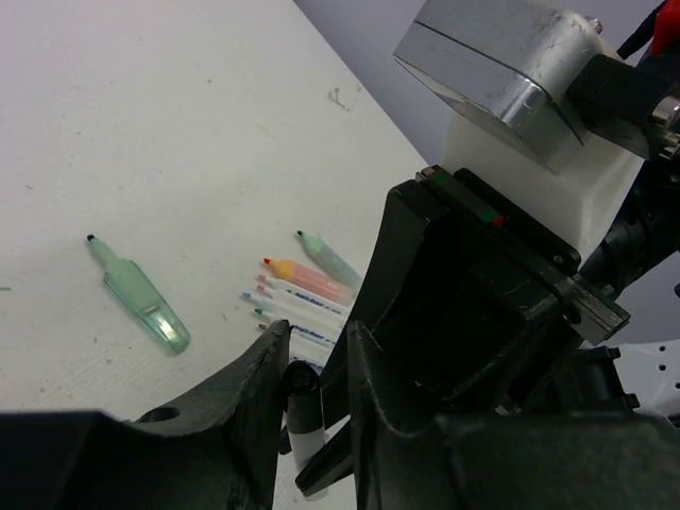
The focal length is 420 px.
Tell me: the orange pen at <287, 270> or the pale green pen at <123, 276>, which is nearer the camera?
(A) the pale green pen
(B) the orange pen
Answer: A
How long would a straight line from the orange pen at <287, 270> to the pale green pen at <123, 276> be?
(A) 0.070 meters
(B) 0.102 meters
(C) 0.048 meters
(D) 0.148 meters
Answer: D
